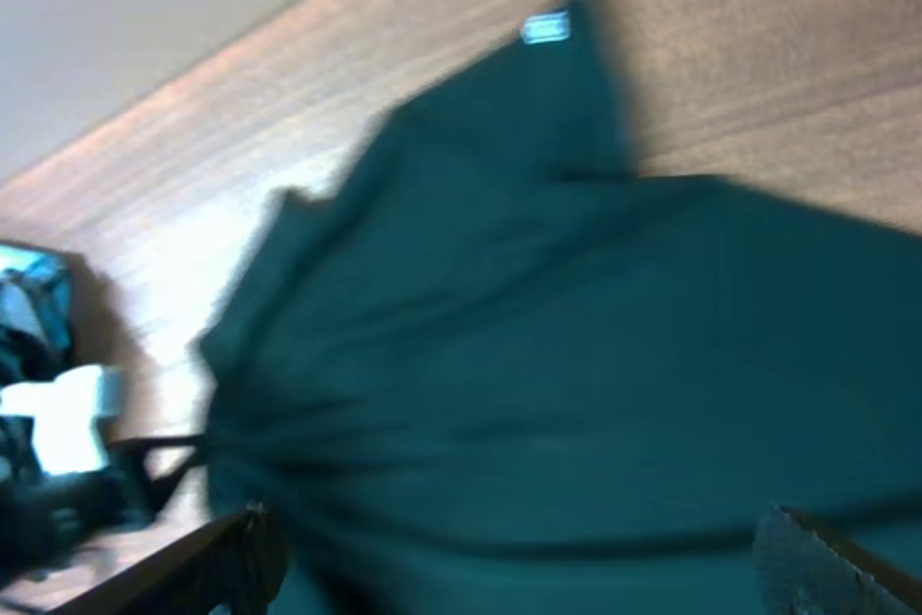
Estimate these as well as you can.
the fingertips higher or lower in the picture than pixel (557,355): lower
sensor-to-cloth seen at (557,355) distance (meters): 0.38
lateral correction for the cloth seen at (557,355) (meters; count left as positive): -0.02
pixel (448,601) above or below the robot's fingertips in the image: below
